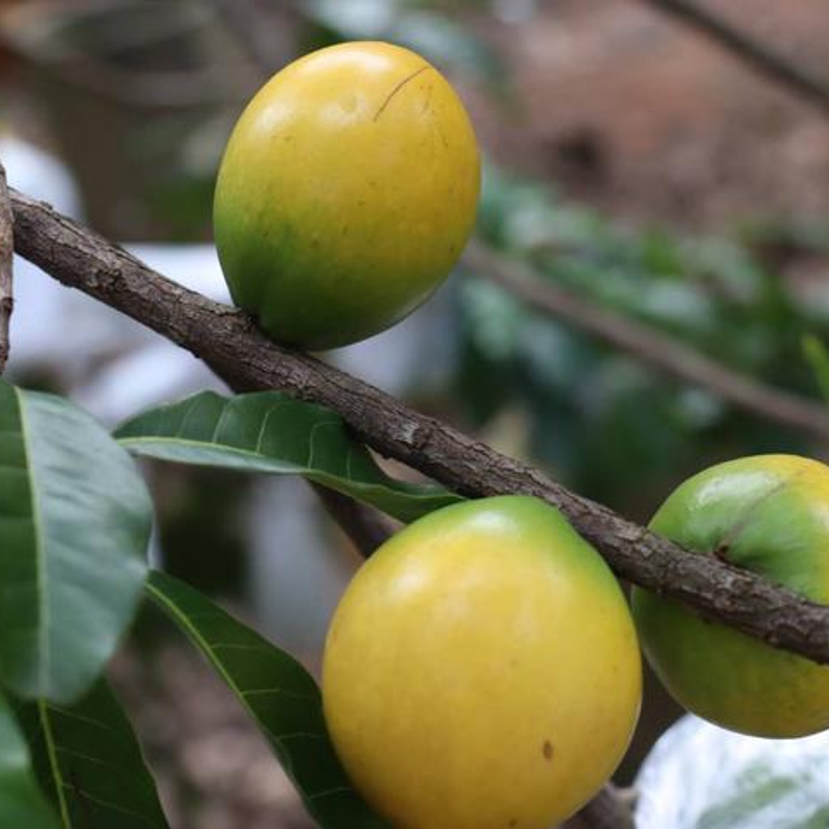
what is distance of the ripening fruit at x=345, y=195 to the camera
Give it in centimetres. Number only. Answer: 45.4
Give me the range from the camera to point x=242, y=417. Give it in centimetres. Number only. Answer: 44.3
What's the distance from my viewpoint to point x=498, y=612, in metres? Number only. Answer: 0.405
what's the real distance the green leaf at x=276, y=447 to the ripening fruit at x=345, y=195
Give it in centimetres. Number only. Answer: 6.2
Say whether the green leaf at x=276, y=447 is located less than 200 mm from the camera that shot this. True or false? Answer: False
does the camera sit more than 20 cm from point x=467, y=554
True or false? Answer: True
